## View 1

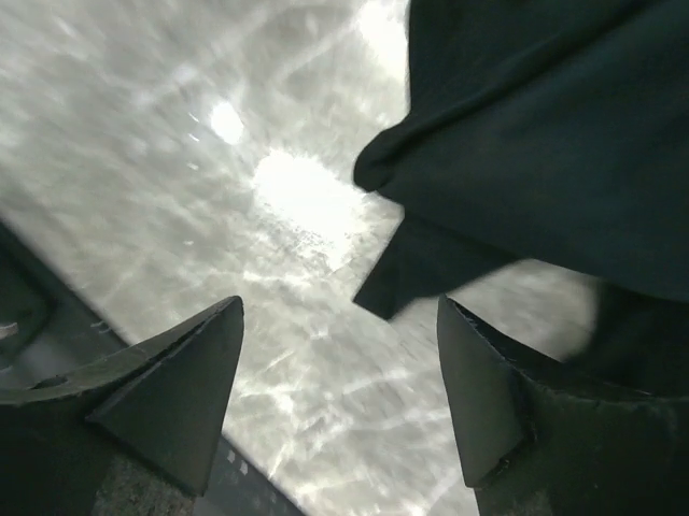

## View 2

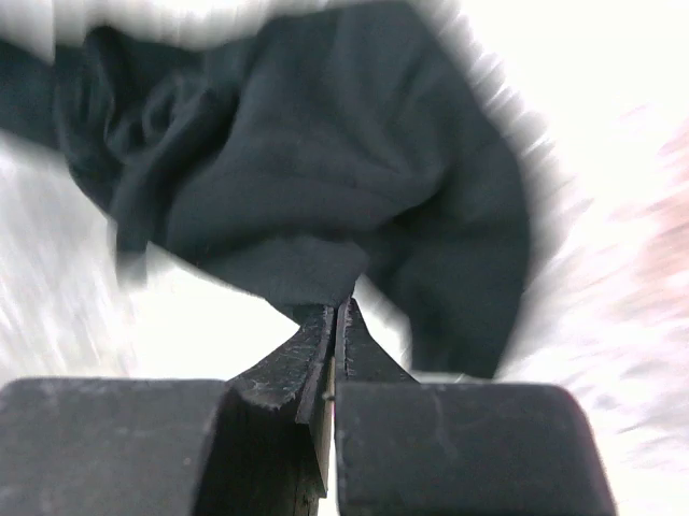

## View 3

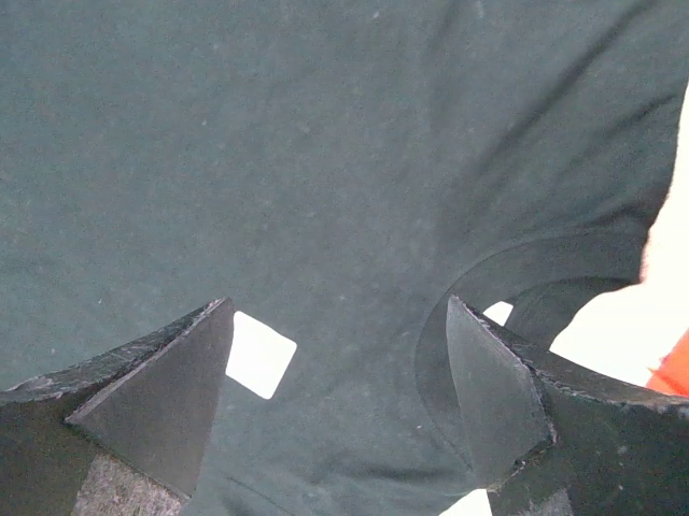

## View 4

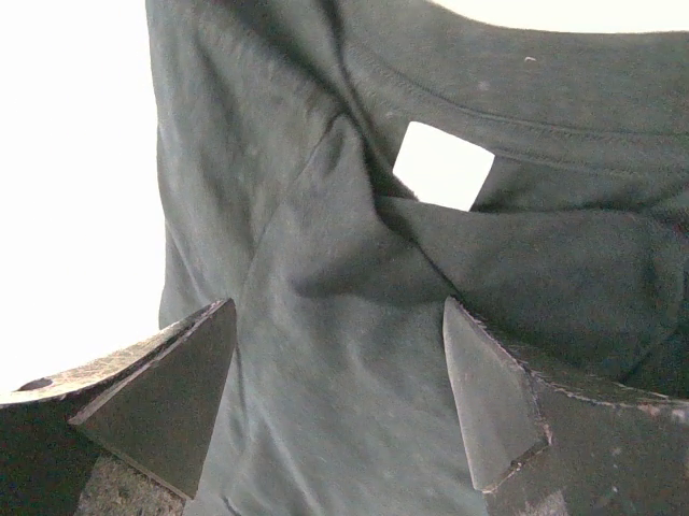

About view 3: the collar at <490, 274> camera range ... 10 inches
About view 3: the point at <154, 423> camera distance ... 4 inches
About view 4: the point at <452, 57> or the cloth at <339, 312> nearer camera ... the point at <452, 57>
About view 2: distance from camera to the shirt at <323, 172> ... 11 inches
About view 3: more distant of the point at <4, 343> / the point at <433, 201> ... the point at <4, 343>
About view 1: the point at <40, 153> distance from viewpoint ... 10 inches
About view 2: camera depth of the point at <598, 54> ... 11 inches
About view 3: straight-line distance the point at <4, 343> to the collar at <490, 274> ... 16 inches
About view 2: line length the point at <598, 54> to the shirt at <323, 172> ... 8 inches
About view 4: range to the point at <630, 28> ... 4 inches
